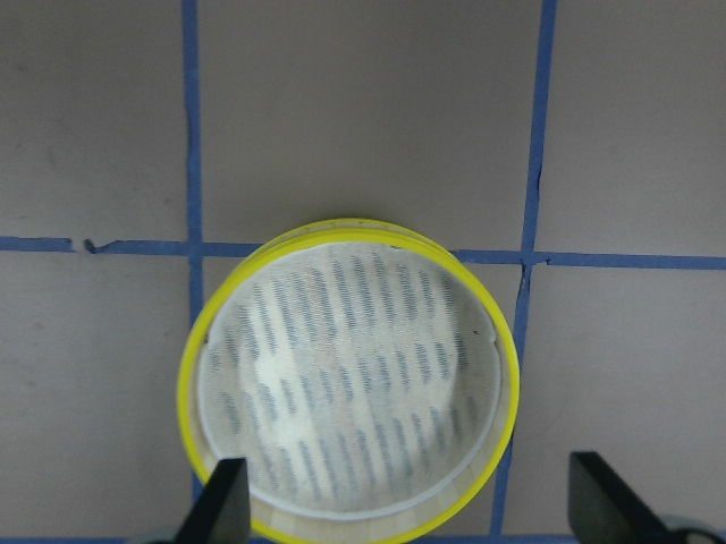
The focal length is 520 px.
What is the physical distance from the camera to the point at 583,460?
0.450ft

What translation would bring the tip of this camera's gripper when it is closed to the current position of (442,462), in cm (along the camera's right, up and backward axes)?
(4.4, -8.5, -23.2)

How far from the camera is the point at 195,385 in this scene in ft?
1.098

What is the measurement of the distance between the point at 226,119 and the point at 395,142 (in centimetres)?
11.6

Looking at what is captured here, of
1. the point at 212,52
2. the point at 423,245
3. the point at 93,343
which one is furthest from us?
the point at 93,343

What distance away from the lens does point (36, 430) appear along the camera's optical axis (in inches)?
15.45

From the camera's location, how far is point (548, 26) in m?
0.352

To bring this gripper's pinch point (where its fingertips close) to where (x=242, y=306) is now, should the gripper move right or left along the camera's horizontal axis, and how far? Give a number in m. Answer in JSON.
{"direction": "left", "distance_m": 0.096}

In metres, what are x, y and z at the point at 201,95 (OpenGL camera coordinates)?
(-0.112, 0.115, -0.349)

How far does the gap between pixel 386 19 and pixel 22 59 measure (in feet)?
0.782

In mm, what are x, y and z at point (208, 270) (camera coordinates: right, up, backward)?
(-116, -1, -375)

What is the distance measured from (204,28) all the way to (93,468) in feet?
1.094

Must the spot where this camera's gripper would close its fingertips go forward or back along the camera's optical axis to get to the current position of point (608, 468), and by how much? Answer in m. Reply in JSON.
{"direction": "back", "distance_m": 0.027}

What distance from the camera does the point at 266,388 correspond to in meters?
0.371

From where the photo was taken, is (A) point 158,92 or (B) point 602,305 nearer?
(A) point 158,92

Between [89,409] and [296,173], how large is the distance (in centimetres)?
23.6

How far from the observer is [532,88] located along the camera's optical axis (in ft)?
1.182

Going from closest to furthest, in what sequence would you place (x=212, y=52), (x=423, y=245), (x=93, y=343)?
(x=423, y=245) → (x=212, y=52) → (x=93, y=343)

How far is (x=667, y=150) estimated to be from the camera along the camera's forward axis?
14.74 inches

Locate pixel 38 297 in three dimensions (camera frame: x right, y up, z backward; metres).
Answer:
(-0.236, -0.021, -0.371)

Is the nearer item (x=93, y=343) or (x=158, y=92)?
(x=158, y=92)

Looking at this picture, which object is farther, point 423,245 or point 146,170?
point 146,170

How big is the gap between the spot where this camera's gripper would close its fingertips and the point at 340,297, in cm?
20.7

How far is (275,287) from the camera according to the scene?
0.352 metres

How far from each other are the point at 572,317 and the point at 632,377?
73 millimetres

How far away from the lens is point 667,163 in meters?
0.377

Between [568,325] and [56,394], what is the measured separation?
38.8 cm
